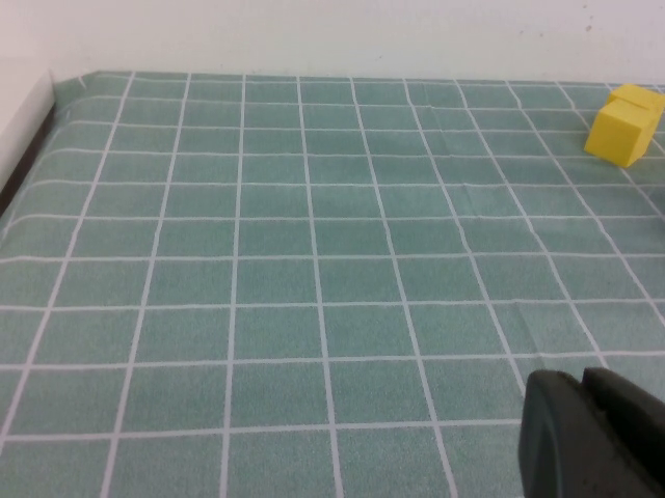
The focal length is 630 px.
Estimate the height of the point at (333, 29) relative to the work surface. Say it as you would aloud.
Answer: Four centimetres
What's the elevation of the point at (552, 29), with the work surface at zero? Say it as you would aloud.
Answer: Five centimetres
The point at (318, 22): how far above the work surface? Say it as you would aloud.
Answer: Five centimetres
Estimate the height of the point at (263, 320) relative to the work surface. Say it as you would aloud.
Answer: Zero centimetres
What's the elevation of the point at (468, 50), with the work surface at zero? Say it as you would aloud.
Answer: Three centimetres
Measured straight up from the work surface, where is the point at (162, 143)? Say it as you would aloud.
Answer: Zero centimetres
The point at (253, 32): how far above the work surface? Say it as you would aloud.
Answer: Four centimetres
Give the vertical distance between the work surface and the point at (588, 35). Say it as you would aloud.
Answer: Five centimetres
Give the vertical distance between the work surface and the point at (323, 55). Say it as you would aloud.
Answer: Two centimetres
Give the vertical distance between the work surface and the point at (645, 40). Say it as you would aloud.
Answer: Four centimetres
